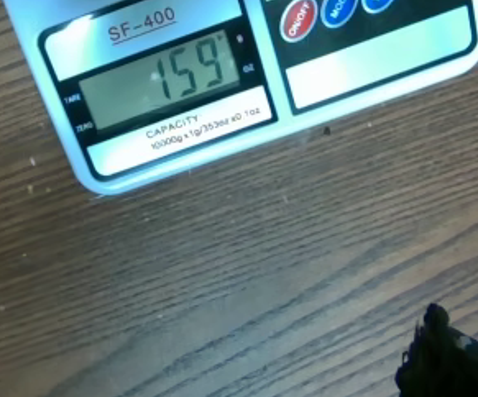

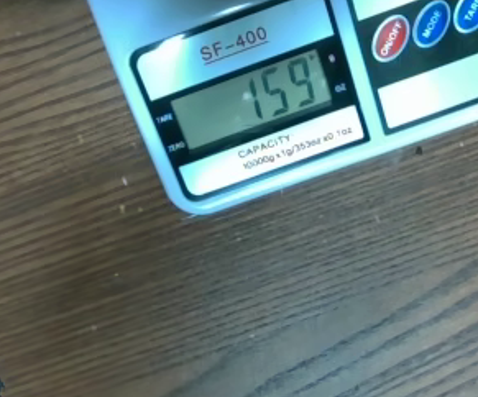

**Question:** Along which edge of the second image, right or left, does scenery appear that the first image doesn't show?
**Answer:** left

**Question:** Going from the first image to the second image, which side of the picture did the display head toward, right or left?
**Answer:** right

